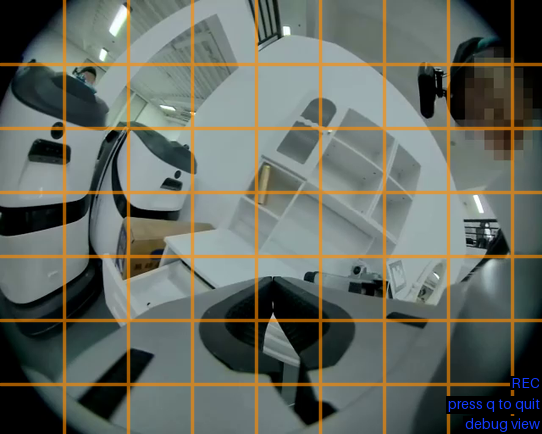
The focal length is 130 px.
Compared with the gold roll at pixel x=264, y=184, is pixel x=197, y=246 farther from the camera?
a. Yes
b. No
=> b
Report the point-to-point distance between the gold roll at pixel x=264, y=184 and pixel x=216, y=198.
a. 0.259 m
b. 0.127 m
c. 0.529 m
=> c
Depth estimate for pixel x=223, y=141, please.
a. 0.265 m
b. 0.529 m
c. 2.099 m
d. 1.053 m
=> d
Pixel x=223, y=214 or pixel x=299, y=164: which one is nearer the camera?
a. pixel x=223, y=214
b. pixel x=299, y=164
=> b
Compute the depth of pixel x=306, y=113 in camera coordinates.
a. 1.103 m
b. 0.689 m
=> b
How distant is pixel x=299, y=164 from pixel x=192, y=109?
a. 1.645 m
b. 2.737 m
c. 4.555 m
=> c
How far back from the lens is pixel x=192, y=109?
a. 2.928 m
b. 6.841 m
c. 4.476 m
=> a
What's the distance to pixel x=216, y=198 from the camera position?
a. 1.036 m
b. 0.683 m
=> a
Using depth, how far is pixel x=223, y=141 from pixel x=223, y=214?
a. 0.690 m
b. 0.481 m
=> a
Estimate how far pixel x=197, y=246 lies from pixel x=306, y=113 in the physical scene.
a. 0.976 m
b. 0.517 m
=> a
